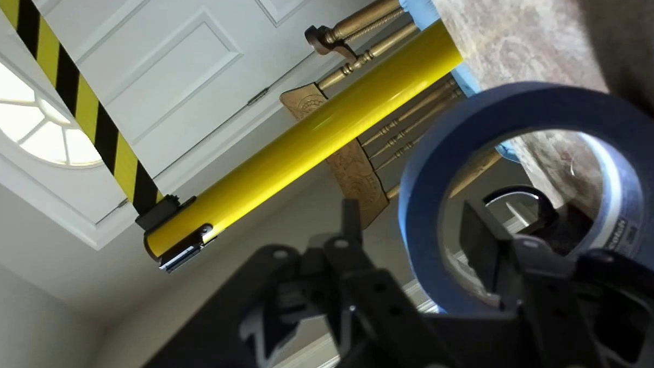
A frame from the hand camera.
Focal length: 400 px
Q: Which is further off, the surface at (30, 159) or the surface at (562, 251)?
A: The farther one is the surface at (30, 159).
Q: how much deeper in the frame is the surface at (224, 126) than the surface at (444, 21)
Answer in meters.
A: Roughly 1.55 meters farther from the camera.
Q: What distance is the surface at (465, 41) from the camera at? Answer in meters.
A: That's 0.31 meters.
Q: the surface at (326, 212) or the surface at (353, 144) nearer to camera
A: The surface at (353, 144) is the nearer one.
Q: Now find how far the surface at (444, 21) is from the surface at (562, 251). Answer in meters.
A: Estimated: 0.20 meters.
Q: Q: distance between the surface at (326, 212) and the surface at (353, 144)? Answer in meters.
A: Straight line: 0.56 meters.
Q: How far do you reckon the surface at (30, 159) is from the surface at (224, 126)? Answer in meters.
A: Somewhere around 0.89 meters.
